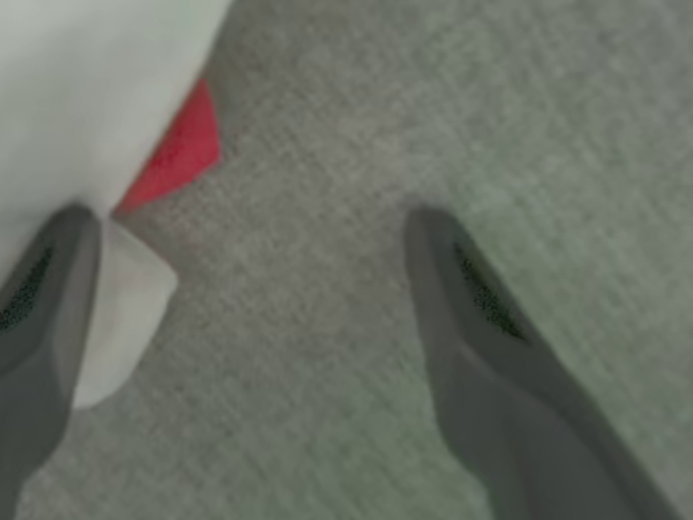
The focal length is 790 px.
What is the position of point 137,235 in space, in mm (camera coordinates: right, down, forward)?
(-26, -3, 95)

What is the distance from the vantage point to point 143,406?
105 millimetres

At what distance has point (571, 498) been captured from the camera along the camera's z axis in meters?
0.074

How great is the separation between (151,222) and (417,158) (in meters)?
0.034

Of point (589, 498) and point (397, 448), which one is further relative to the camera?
point (397, 448)

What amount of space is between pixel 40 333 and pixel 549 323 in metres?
0.066

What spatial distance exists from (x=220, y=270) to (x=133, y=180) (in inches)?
0.62

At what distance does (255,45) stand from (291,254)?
0.088ft

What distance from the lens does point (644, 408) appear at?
0.394 feet

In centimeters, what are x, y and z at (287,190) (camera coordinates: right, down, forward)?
(-0.7, -0.9, 9.6)

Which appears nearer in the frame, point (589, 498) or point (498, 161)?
point (589, 498)

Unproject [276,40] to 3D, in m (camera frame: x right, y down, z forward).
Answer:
(-0.008, -0.025, 0.088)

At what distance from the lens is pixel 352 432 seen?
0.370ft

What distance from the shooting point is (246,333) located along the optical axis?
0.103 metres

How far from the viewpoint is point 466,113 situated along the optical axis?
9.6 centimetres

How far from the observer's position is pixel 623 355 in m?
0.115

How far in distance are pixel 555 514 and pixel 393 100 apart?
47mm

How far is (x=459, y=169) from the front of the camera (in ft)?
0.325

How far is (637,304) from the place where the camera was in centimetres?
11.2

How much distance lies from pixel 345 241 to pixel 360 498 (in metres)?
0.041

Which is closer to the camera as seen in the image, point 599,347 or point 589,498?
point 589,498
